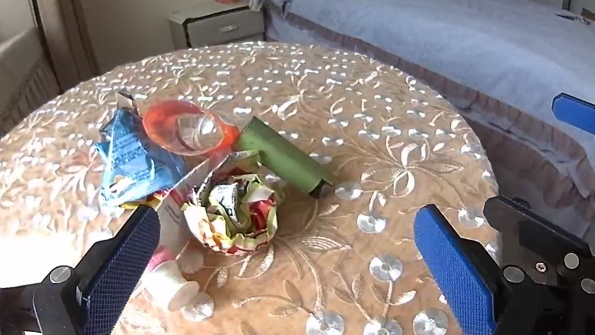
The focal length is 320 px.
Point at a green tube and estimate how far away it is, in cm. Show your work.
Position in the image: (286, 158)
Endpoints: (242, 129), (322, 186)
Span in the image = sqrt((322 - 242)^2 + (186 - 129)^2) = 98 px
True span: about 8.1 cm
Depth = focal length * true span / span in the image = 320 * 8.1 / 98 = 26.4 cm
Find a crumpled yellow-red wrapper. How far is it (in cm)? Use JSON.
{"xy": [235, 211], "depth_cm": 20.7}
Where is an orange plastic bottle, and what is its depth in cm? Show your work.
Position in the image: (186, 130)
Endpoints: (176, 154), (199, 106)
Span in the image = sqrt((199 - 176)^2 + (154 - 106)^2) = 53 px
True span: about 4.3 cm
Depth = focal length * true span / span in the image = 320 * 4.3 / 53 = 26.0 cm
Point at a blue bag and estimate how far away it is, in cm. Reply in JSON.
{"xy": [130, 158], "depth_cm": 24.5}
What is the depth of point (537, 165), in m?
0.693
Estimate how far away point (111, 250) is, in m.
0.075
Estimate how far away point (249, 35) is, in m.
1.715
